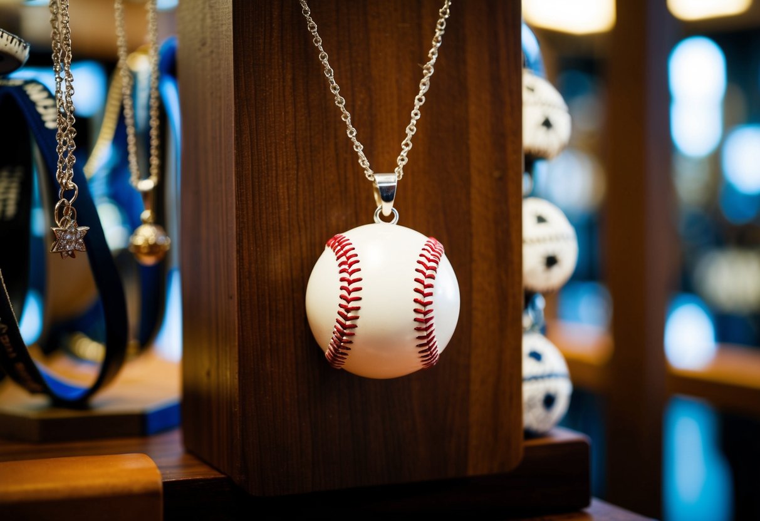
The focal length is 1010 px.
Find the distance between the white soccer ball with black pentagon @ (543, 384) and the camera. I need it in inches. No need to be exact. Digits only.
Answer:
7
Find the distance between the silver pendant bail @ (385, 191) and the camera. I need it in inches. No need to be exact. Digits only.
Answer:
6
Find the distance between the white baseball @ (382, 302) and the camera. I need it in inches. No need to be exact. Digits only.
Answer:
5
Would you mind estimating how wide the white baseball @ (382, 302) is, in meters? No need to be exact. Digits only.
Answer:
0.02
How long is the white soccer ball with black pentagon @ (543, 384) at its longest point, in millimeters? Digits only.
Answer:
18
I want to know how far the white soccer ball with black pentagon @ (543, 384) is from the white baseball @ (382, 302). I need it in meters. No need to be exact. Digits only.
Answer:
0.05
